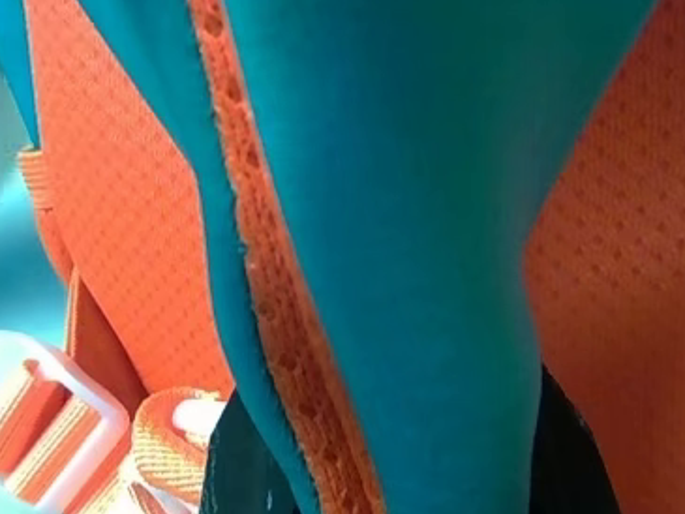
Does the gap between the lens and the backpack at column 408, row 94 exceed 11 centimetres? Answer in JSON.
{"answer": false}
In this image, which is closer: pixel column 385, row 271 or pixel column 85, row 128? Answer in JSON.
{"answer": "pixel column 385, row 271"}
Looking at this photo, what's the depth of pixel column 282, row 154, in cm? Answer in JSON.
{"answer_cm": 6.1}
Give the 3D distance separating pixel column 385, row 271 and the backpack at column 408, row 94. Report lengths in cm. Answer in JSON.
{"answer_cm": 1.5}
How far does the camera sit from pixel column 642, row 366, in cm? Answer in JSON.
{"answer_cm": 10.9}
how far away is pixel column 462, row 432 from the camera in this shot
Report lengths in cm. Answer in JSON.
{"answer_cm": 7.2}
